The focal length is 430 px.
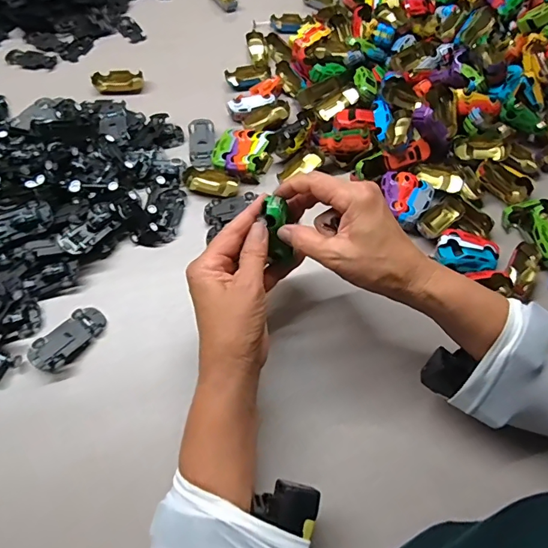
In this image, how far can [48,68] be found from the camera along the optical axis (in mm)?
584

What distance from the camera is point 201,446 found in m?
0.320

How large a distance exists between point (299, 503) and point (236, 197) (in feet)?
0.976

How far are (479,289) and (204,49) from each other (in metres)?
0.518

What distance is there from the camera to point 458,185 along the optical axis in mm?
484

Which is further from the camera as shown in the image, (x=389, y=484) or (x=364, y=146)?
(x=364, y=146)

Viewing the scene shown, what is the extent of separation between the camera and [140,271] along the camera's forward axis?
1.511 ft

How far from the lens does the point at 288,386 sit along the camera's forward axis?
1.326 ft

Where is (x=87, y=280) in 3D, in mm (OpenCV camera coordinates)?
(-184, 2, 458)

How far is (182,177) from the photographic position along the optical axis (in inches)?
19.59

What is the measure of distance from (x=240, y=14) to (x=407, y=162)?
1.287 feet

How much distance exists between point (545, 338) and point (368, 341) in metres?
0.154

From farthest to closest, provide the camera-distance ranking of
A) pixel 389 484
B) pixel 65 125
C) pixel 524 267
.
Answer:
pixel 65 125 > pixel 524 267 > pixel 389 484

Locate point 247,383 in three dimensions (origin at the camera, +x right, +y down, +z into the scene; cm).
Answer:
(-1.8, 7.7, 33.6)

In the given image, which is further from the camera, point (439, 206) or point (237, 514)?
point (439, 206)

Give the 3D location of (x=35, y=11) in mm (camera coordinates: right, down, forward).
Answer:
(-342, -380, 604)

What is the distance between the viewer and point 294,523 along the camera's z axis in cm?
31.9

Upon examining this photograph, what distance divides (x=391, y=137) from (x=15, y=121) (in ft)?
1.481

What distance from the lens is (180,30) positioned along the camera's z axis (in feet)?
2.064

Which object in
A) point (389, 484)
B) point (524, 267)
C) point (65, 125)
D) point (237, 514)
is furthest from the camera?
point (65, 125)

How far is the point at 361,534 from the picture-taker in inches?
14.14

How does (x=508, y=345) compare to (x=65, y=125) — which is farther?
(x=65, y=125)

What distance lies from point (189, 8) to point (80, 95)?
0.242 m
